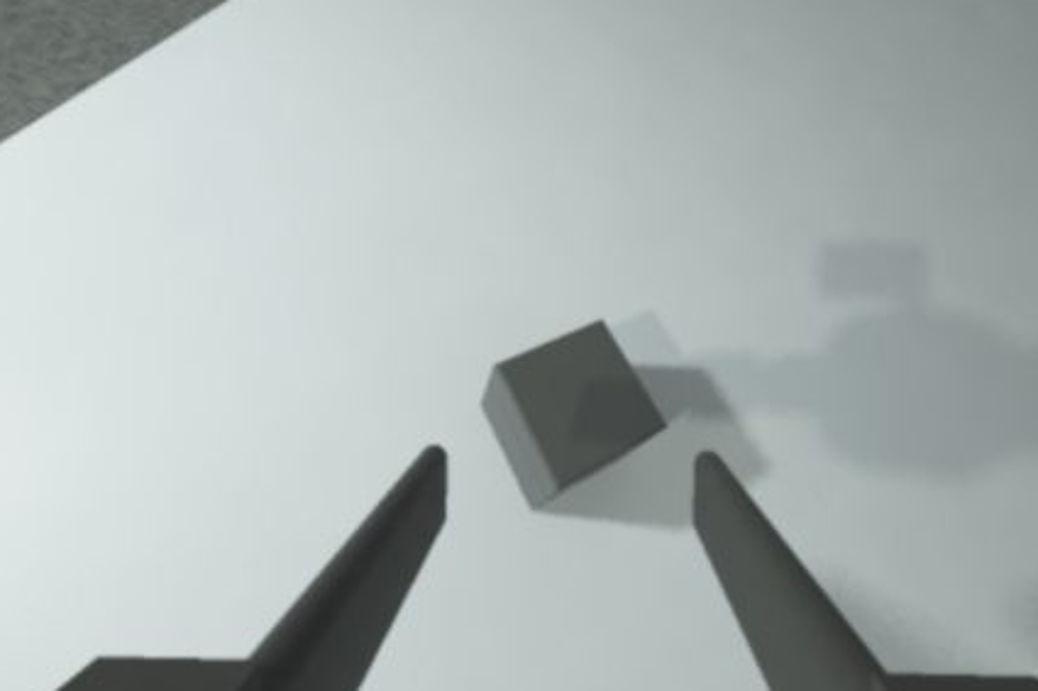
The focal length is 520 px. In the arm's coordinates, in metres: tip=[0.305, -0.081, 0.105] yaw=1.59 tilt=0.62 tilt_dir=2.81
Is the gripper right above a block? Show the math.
Block: at (567, 411)
Where the gripper would land if lowered straight down: (500, 538)
Gap right in the image ≈ 0.016 m
Gap up in the image ≈ 0.044 m
Image right, in the arm's axes = (cos(yaw), sin(yaw)) = (cos(1.59), sin(1.59)) = (-0.019, 1.000)
Image up, in the arm's axes = (-sin(yaw), cos(yaw)) = (-1.000, -0.019)
Move = gap right · image right + gap up · image up = 0.016 · (-0.019, 1.000) + 0.044 · (-1.000, -0.019) = (-0.044, 0.015) m
Goal = tip + move = (0.305, -0.081) + (-0.044, 0.015) = (0.261, -0.066) m
Length of the move = √((-0.044)² + 0.015²) = 0.046 m
Lined up (within 0.02 m)? 0.046 ≥ 0.02, so no
